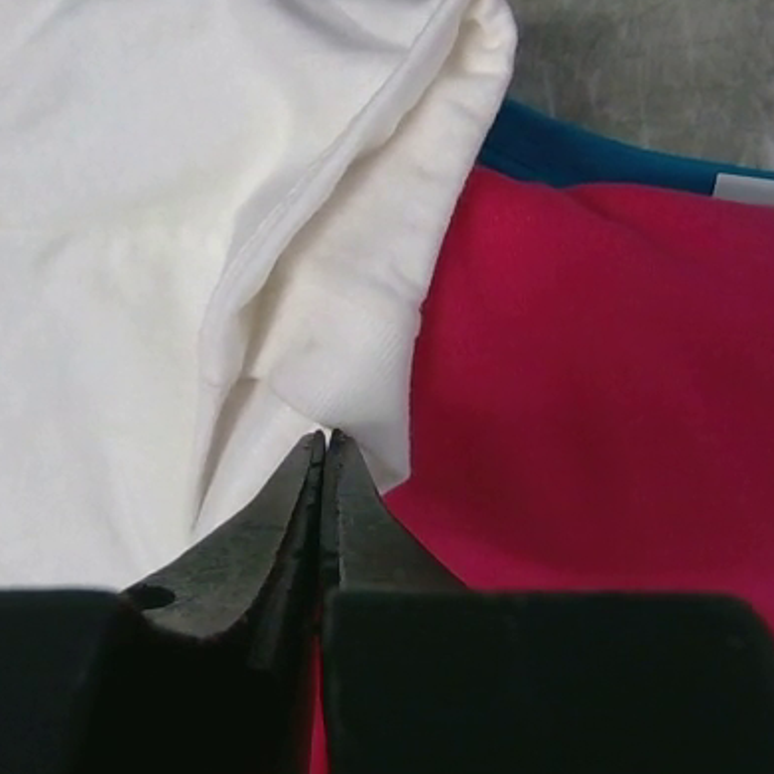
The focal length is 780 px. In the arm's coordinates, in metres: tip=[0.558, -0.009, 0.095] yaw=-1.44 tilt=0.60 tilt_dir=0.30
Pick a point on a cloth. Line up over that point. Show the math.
Cloth: pixel (64, 241)
Spot straight below the gripper: (370, 348)
Gap right in the picture ~ -0.084 m
Gap up in the picture ~ 0.030 m
Picture right, in the arm's axes = (cos(yaw), sin(yaw)) = (cos(-1.44), sin(-1.44)) = (0.130, -0.991)
Picture up, in the arm's axes = (-sin(yaw), cos(yaw)) = (0.991, 0.130)
Move = gap right * picture right + gap up * picture up = -0.084 * (0.130, -0.991) + 0.030 * (0.991, 0.130) = (0.019, 0.087) m
New position = tip + move = (0.558, -0.009) + (0.019, 0.087) = (0.577, 0.078) m
Distance to move = sqrt(0.019**2 + 0.087**2) = 0.089 m
Already lined up (within 0.02 m)? 0.089 >= 0.02, so no
